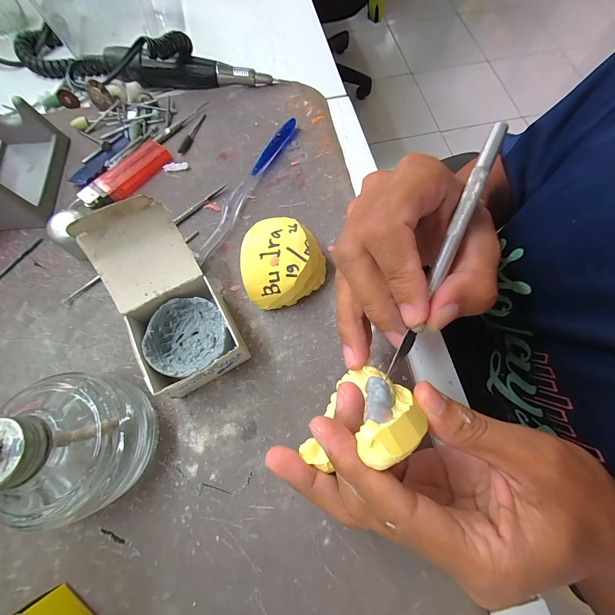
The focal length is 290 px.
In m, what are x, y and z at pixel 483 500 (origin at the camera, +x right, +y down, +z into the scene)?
(0.084, 0.092, 0.139)

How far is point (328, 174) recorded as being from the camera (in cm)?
25.3

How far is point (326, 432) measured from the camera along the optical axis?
10.6 centimetres

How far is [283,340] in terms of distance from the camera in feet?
0.670

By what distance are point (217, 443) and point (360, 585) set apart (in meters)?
0.111

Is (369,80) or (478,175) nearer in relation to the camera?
(478,175)

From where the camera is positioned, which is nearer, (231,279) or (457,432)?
(457,432)

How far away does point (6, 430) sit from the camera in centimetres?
12.4

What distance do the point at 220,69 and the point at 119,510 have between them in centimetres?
36.3

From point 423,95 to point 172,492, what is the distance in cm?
175.9

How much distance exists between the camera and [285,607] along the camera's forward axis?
6.12 inches

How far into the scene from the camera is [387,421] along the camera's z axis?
0.111m

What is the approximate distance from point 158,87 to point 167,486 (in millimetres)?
352

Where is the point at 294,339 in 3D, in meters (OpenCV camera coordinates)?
(-0.009, 0.023, 0.204)

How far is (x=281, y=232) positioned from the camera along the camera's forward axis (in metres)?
0.195

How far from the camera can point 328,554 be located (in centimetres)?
16.3

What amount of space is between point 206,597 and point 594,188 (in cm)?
33.3

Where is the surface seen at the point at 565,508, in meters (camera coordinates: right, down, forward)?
(0.101, 0.079, 0.114)

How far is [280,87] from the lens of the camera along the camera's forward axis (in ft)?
0.937

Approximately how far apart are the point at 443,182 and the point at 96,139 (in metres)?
0.301

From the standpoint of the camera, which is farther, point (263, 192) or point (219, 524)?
point (263, 192)

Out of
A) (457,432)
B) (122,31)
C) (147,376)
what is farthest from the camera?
(122,31)

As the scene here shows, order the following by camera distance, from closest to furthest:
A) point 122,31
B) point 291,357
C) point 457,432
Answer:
point 457,432
point 291,357
point 122,31
